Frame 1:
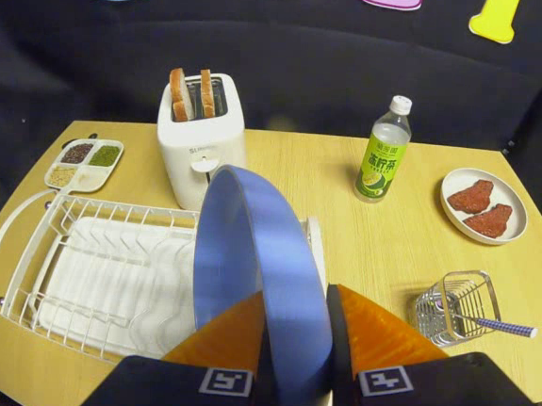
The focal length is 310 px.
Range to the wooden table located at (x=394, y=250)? 456 mm
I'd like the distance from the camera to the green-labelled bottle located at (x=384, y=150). 428 mm
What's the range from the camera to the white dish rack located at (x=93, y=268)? 396 mm
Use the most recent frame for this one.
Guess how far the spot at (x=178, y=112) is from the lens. 406 mm
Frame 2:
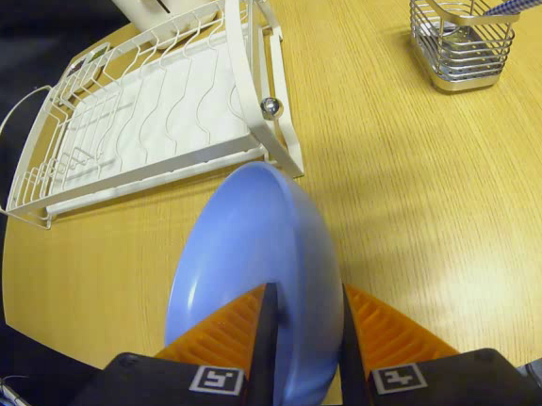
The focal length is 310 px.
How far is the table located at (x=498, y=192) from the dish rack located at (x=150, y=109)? 401 mm
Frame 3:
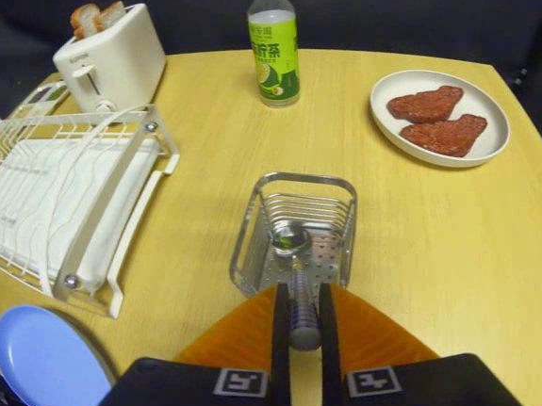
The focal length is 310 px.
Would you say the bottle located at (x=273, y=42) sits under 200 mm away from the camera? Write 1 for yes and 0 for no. 0
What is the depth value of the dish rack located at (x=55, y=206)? 353 mm
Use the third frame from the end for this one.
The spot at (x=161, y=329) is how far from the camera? 347 mm
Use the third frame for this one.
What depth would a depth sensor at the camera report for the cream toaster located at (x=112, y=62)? 359 mm
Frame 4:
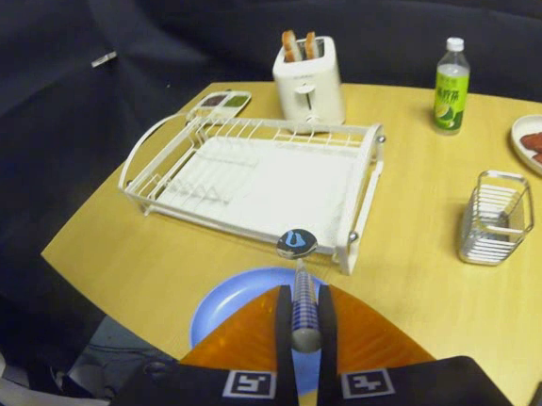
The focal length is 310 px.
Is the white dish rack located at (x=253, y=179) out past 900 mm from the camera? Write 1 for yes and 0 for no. 0
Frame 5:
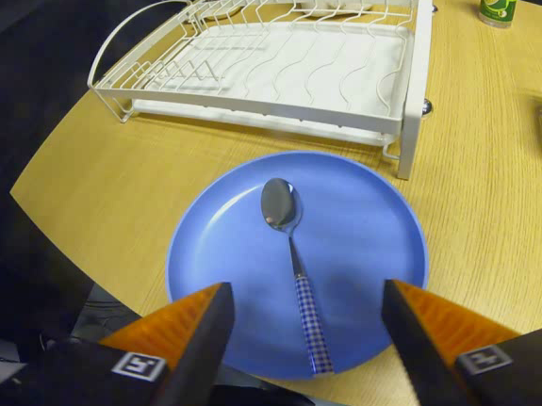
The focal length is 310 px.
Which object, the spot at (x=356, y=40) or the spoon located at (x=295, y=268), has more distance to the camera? the spot at (x=356, y=40)
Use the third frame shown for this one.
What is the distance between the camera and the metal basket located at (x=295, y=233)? 288 mm
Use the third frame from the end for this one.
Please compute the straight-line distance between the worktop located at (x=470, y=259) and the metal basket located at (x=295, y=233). 187 mm
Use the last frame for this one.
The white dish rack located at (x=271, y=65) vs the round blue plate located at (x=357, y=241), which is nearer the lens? the round blue plate
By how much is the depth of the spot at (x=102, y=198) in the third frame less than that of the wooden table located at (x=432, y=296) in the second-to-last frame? 74 mm
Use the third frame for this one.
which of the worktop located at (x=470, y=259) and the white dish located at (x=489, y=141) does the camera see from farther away the white dish
